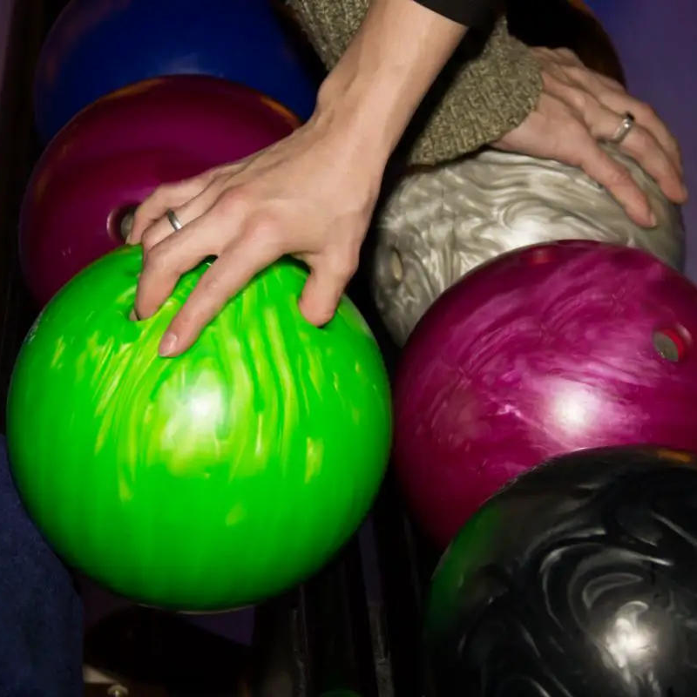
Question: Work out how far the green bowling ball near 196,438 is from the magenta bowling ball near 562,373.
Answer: Around 226 millimeters

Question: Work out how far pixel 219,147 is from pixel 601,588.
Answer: Around 437 millimeters

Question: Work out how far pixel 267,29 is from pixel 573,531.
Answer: Around 570 millimeters

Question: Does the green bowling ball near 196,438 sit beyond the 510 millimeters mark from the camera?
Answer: Yes

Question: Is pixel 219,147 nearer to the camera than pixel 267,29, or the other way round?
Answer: Pixel 219,147

